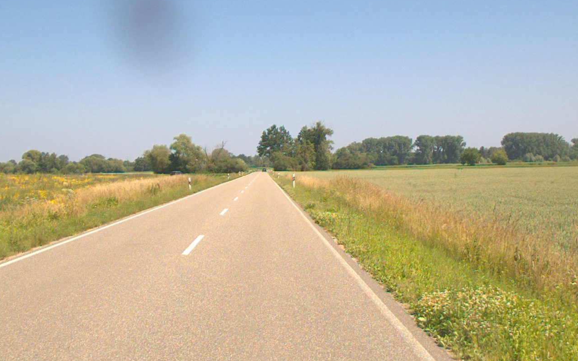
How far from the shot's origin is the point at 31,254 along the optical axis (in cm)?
1355

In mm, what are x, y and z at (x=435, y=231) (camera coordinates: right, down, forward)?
(3100, 1033, 15550)

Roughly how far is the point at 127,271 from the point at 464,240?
6.20 meters

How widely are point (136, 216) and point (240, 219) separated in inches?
155

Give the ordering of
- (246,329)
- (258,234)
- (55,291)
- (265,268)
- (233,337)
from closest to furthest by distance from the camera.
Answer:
(233,337), (246,329), (55,291), (265,268), (258,234)

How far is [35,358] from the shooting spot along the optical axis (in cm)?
597

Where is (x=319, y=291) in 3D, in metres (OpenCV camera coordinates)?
(0.39, 1.34, 9.38)

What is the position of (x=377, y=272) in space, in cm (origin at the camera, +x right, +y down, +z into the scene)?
(133, 132, 1103)

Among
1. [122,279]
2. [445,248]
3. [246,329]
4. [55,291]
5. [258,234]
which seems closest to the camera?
[246,329]

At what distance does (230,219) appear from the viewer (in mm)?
23046

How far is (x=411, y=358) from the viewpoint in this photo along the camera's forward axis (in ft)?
19.8

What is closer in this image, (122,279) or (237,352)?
(237,352)

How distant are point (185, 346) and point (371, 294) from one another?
3.32 m

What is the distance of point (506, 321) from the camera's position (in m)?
6.51

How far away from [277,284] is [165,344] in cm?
350

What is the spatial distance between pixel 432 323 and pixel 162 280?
14.1 ft

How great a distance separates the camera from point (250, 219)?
23.0 m

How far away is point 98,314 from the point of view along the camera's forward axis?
789 cm

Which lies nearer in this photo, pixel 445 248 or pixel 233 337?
pixel 233 337

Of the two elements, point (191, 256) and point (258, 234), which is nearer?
point (191, 256)

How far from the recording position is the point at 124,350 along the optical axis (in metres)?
6.34

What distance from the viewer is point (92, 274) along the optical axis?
10.9 m

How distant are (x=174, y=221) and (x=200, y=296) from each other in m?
13.3
